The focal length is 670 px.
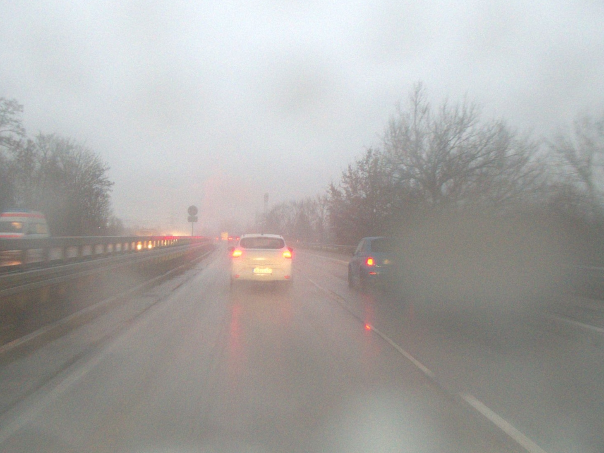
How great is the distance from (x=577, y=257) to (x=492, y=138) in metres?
14.4

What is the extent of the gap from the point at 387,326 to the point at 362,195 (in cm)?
345

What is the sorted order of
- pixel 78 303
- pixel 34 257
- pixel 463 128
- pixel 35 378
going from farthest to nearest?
pixel 463 128
pixel 78 303
pixel 34 257
pixel 35 378

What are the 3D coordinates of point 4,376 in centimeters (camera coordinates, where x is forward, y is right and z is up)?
(709, -320, -154)

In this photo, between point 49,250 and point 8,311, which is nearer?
point 8,311

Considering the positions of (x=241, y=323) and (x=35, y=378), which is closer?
(x=35, y=378)

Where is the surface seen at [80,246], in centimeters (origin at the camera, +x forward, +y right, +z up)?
(1532, -515, -44)

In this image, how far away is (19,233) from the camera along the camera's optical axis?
33095 millimetres

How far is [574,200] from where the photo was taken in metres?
29.8

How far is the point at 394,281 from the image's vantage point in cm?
1805

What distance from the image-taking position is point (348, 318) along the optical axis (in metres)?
18.1

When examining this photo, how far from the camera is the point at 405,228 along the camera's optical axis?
18.2 meters

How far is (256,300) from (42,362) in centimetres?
959

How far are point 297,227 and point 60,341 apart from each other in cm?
867

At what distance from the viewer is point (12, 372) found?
7304 mm

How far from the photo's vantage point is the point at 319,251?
17.3 m

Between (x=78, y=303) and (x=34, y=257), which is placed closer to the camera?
(x=34, y=257)

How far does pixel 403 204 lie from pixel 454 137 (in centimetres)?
3016

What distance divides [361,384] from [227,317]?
10.3 meters

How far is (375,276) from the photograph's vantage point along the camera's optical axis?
59.1ft

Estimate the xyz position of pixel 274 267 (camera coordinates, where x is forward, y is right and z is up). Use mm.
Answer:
(17065, -699, -996)

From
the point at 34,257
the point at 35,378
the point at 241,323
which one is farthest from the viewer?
the point at 241,323

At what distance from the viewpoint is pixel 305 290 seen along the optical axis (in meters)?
17.1
